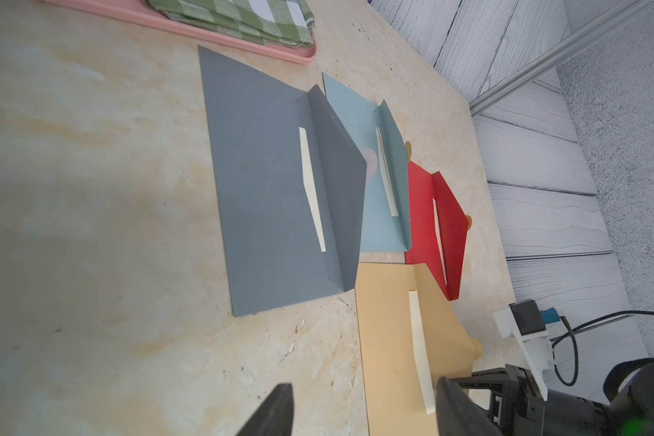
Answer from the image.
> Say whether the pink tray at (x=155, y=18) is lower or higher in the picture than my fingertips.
Higher
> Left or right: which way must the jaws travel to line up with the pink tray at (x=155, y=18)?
Left
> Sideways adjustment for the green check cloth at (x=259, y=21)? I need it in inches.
Left: 3.9 inches
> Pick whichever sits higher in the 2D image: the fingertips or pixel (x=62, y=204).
Pixel (x=62, y=204)
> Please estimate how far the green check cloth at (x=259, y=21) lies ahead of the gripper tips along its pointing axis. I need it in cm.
25.8 centimetres
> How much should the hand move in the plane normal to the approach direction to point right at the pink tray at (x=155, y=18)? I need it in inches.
Left: 5.9 inches; up: 5.6 inches
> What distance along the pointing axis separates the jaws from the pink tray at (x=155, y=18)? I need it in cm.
17.7 centimetres
